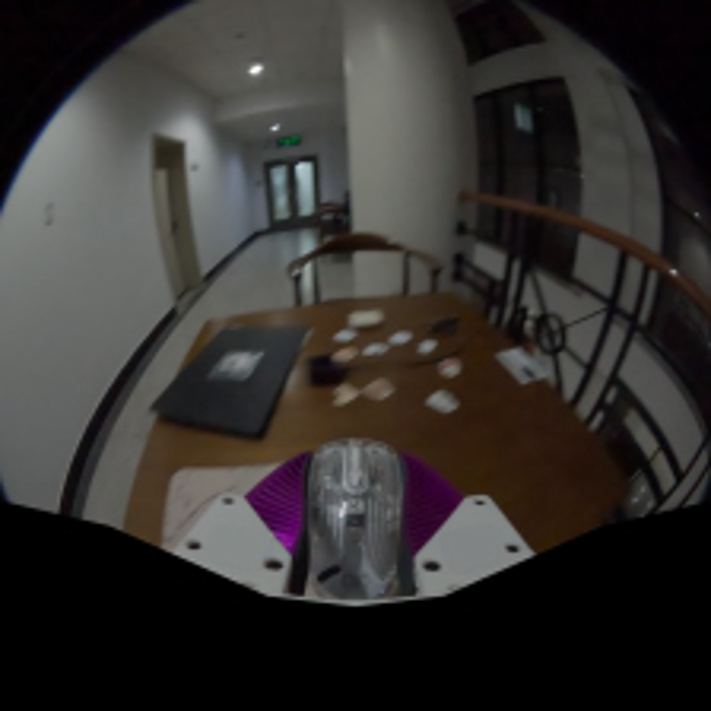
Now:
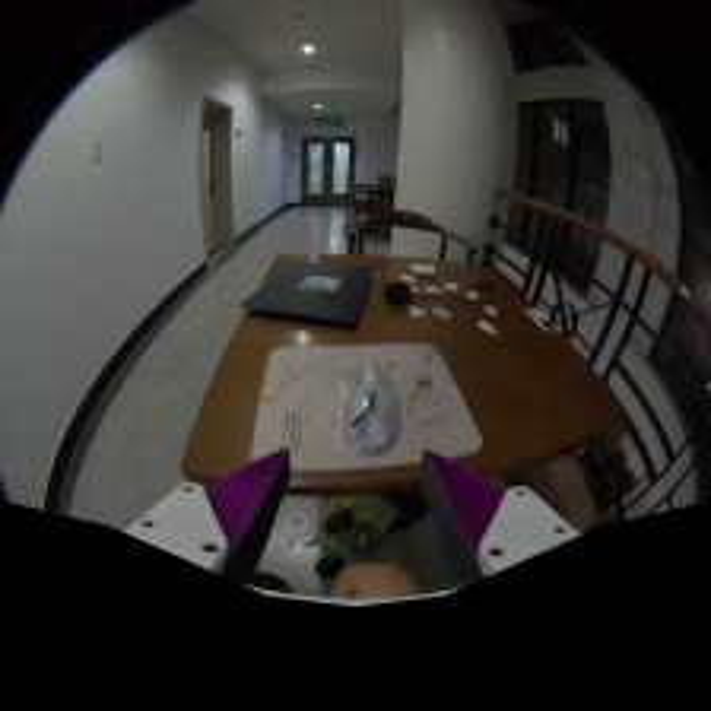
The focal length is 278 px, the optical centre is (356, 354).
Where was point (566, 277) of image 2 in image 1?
[546, 269]
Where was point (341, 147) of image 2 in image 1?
[303, 167]
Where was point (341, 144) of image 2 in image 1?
[303, 163]
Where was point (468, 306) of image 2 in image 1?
[419, 368]
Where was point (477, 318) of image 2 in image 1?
[430, 389]
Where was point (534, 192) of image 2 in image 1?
[503, 185]
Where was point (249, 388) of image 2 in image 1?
[155, 524]
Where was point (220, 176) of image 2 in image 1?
[180, 214]
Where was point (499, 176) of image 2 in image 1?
[461, 176]
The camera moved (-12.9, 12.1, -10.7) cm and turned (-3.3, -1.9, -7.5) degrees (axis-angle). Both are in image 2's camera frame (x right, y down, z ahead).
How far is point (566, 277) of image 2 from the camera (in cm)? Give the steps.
In image 1: (546, 269)
Lens distortion: too large to triangulate
Depth ≈ 360.5 cm
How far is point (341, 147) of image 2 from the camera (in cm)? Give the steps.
In image 1: (303, 167)
Lens distortion: too large to triangulate
Depth ≈ 544.5 cm
